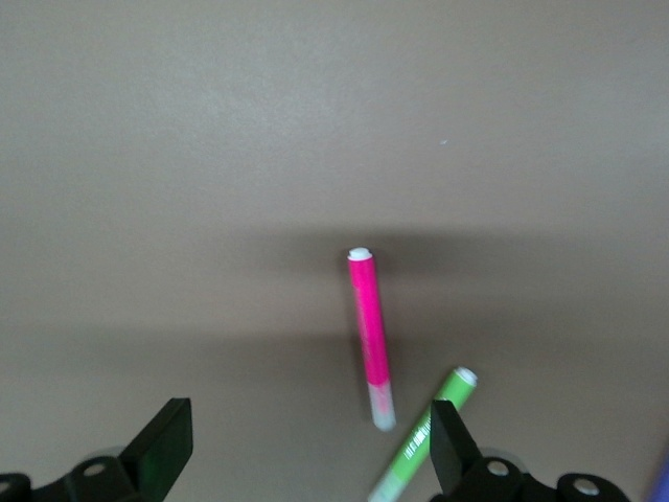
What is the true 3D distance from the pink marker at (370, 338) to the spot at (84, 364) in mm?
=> Roughly 212 mm
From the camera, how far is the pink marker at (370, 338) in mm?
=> Roughly 278 mm
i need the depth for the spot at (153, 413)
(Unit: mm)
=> Roughly 305 mm
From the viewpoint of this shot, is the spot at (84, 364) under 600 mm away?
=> Yep
